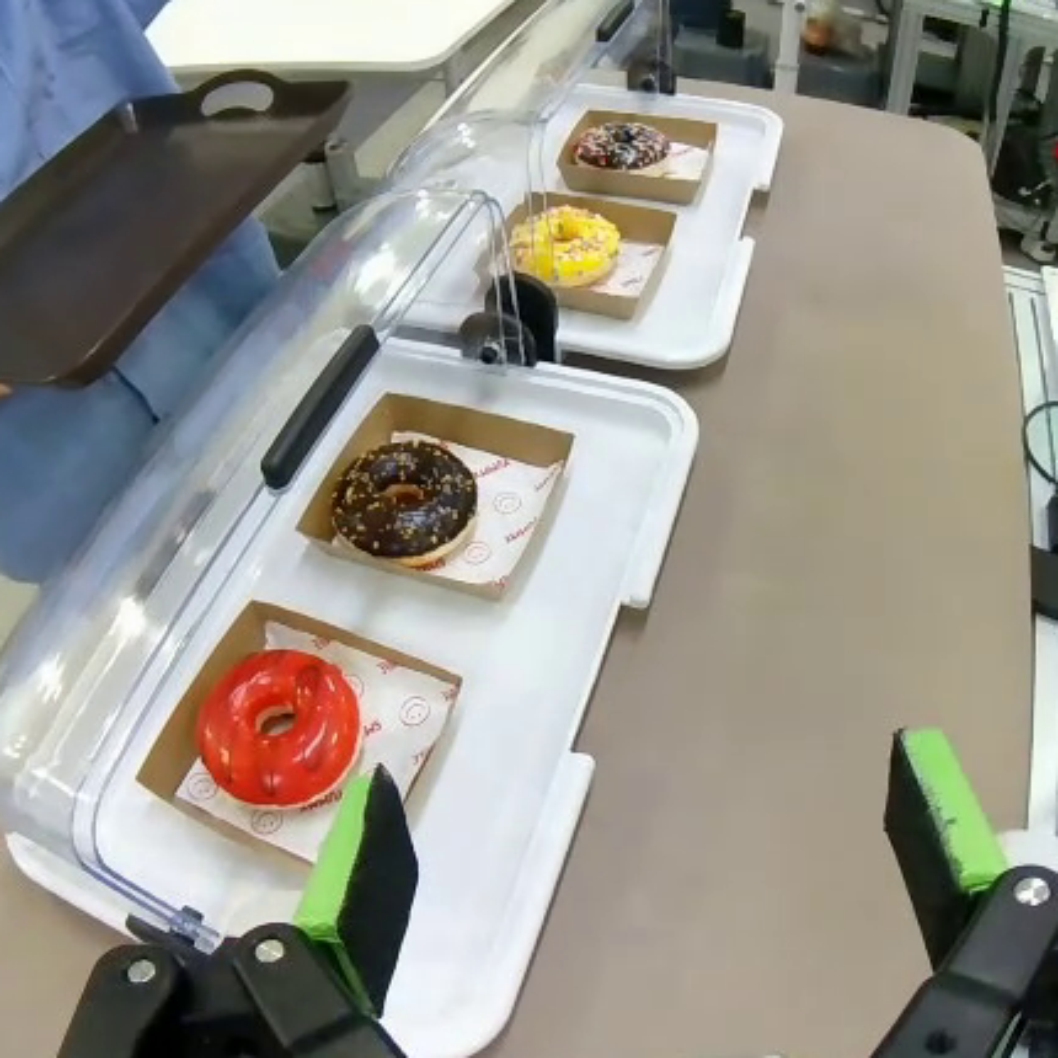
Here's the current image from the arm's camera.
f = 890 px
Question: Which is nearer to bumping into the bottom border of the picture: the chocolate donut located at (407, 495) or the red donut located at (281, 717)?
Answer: the red donut

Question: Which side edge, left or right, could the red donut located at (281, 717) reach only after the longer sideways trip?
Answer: right

